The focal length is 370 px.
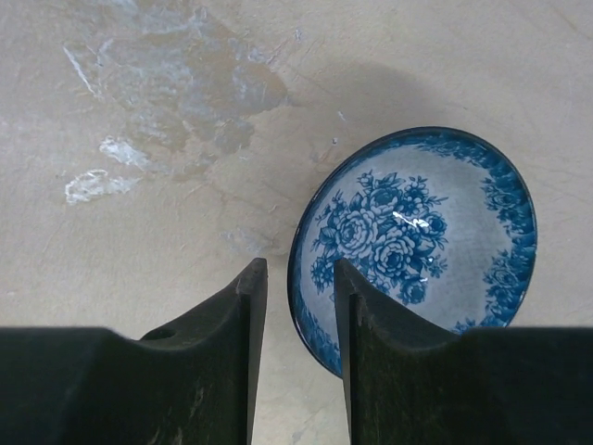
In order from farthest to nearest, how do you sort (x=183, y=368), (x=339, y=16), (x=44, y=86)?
(x=339, y=16) > (x=44, y=86) > (x=183, y=368)

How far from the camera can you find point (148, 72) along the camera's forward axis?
0.538 feet

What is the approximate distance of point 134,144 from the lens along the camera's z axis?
16.9cm

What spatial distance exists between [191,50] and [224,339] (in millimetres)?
145

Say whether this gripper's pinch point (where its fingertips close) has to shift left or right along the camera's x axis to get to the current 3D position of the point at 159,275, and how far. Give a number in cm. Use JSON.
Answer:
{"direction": "left", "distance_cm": 7.2}

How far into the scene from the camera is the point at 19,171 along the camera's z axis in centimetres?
16.0

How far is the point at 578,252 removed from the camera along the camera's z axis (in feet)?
0.823

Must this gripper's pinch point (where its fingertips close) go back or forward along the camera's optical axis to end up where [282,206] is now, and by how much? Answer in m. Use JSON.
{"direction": "forward", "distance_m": 0.043}

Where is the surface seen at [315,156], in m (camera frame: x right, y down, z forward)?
(0.007, -0.037, 0.191)

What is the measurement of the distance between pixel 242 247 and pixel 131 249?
0.055 metres

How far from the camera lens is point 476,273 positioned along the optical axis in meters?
0.189

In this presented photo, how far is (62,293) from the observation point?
0.575 feet

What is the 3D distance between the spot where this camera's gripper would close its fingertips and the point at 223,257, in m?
0.058

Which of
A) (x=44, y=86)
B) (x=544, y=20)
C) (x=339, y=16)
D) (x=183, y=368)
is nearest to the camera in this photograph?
(x=183, y=368)

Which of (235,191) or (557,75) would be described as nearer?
(235,191)

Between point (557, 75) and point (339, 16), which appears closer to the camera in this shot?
point (339, 16)

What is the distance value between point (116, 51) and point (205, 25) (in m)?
0.041

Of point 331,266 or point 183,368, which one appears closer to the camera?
point 183,368

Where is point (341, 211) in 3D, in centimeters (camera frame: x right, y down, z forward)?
(2.0, -0.8, 18.5)

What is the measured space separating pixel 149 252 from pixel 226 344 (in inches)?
5.02

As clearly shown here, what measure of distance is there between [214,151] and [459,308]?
0.149 meters

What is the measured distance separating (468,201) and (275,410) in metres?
0.163

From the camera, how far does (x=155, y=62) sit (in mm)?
164

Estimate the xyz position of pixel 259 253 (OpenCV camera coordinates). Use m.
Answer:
(-0.023, 0.014, 0.195)

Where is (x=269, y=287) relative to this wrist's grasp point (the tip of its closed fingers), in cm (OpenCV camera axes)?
(-1.7, 1.7, 5.2)

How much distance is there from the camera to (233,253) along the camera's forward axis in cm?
19.2

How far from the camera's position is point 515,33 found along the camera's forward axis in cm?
20.3
